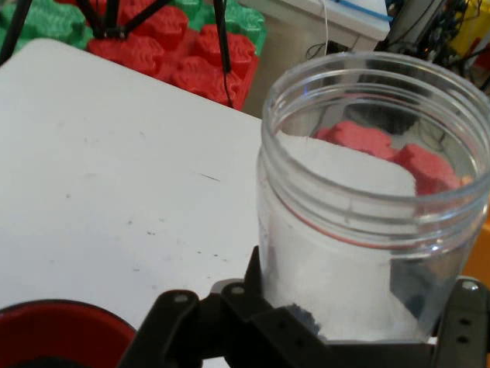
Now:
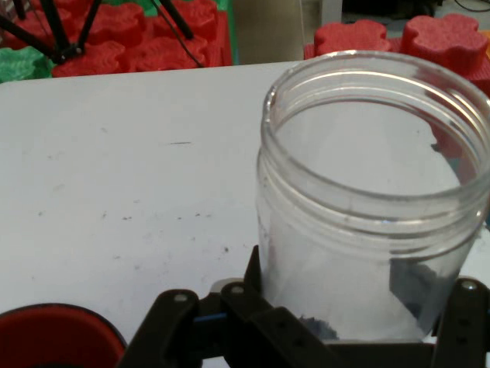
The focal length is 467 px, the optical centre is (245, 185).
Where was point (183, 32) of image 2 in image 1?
[225, 63]
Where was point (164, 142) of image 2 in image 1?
[196, 170]
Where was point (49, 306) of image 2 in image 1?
[94, 307]
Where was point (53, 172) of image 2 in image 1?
[87, 157]
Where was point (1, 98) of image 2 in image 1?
[45, 56]
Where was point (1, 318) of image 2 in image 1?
[46, 303]
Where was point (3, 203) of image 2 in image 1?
[32, 169]
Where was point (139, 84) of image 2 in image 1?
[182, 102]
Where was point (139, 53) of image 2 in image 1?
[175, 63]
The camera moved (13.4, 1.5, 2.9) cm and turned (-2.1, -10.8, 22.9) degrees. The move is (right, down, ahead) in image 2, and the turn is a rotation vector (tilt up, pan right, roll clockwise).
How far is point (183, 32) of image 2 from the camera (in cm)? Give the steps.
In image 1: (225, 63)
Lens distortion: small
With the camera's turn undone = (225, 63) rotated by (2.1, 10.8, -22.9) degrees = (261, 45)
Disparity in x = 261 - 183 = 78 px
Pixels from centre = 261 - 245 = 16 px
Depth = (focal length * move right - pixels from centre * move ahead) / disparity = (467 * 13.4 - 16 * 2.9) / 78 = (6257.8 - 46.4) / 78 = 6211.4 / 78 = 79.6 cm
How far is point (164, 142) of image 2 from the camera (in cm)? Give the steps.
In image 1: (196, 170)
Lens distortion: small
With the camera's turn undone = (196, 170) rotated by (2.1, 10.8, -22.9) degrees = (277, 156)
Disparity in x = 277 - 164 = 113 px
Pixels from centre = 277 - 245 = 32 px
Depth = (focal length * move right - pixels from centre * move ahead) / disparity = (467 * 13.4 - 32 * 2.9) / 113 = (6257.8 - 92.8) / 113 = 6165 / 113 = 54.6 cm
